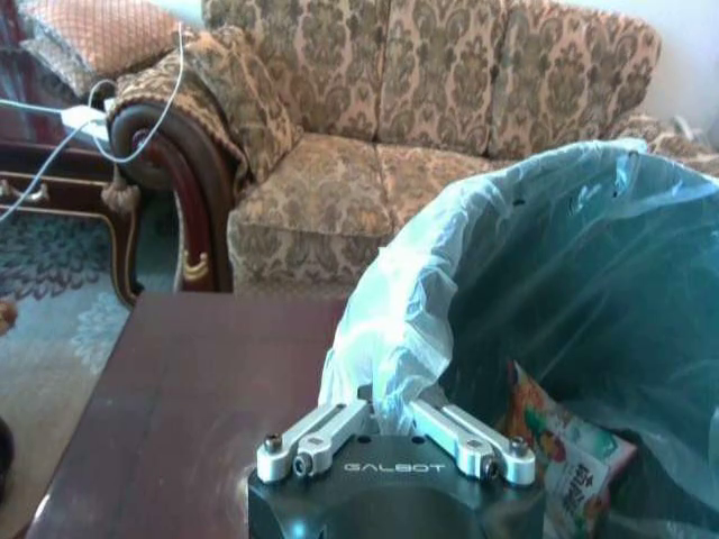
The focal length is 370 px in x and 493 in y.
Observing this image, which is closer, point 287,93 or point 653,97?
point 287,93

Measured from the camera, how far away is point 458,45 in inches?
61.25

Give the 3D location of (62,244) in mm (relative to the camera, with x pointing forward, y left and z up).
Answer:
(1532, 1273, 85)

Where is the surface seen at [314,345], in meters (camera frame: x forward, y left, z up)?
(0.700, 0.096, -0.106)

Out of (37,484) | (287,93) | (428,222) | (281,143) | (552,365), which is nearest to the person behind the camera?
(428,222)

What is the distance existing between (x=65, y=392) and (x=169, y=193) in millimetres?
575

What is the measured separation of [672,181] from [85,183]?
1426 mm

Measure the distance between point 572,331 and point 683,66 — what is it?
2.459 metres

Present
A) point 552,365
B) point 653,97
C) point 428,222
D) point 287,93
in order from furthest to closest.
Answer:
point 653,97, point 287,93, point 552,365, point 428,222

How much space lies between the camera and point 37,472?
3.220ft

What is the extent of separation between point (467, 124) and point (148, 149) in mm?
1261

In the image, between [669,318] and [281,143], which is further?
[281,143]

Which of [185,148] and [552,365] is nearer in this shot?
[552,365]

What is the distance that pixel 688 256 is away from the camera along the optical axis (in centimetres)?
24.0

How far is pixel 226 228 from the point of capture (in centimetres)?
115.2

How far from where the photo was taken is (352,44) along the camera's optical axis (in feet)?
4.906

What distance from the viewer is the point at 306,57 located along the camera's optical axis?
4.852 ft

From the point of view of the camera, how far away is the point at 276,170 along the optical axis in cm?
126.3

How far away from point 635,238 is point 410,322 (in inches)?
7.17

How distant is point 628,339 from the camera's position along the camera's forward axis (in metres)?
0.280

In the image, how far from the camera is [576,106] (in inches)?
65.17

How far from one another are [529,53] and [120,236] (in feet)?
5.593

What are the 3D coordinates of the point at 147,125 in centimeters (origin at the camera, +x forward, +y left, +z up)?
(101.2, 60.2, 30.5)
